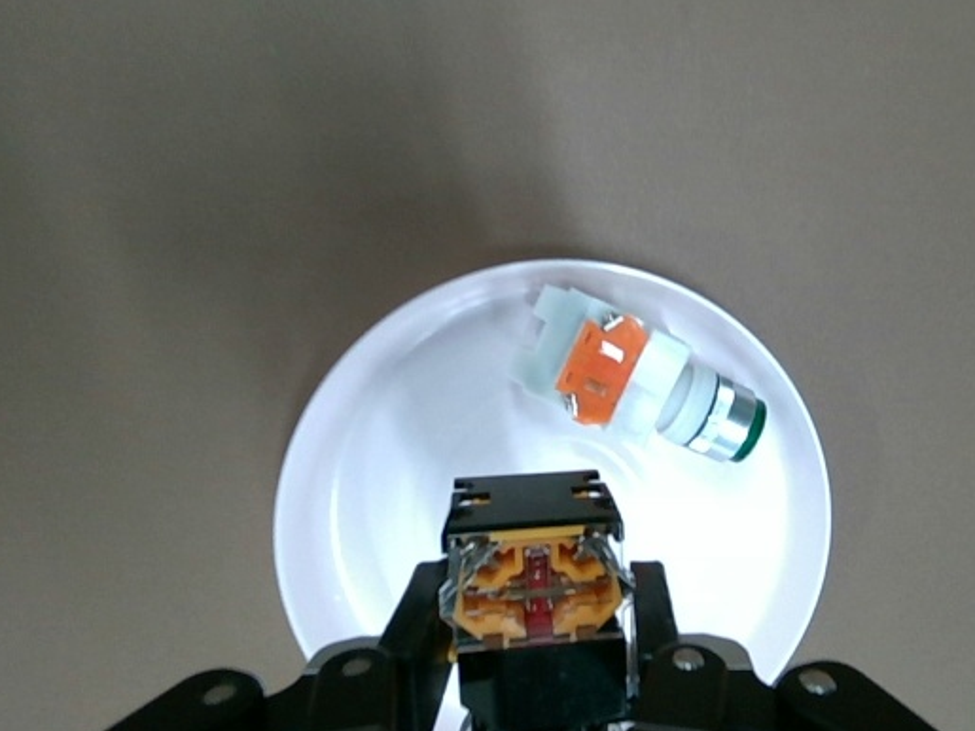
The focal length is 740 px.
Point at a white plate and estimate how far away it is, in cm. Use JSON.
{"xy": [417, 410], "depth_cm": 24.4}
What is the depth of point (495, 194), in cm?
24.3
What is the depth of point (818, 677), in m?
0.107
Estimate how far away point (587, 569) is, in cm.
13.7
